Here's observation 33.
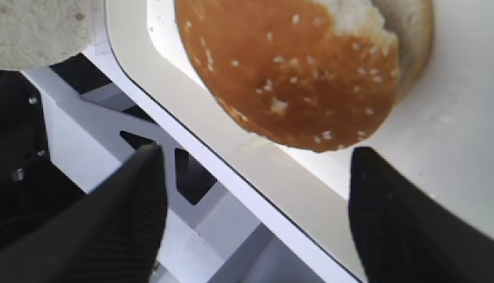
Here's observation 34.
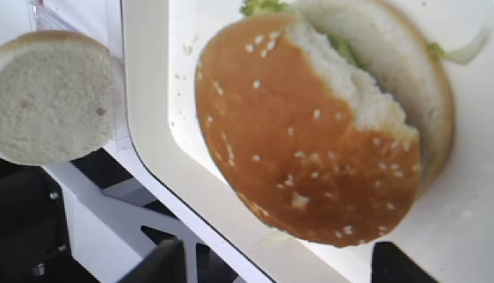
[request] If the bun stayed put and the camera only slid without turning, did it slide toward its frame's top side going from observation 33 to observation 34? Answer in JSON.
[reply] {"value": "yes"}
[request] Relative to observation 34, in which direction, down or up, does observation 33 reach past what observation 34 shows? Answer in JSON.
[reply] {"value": "down"}
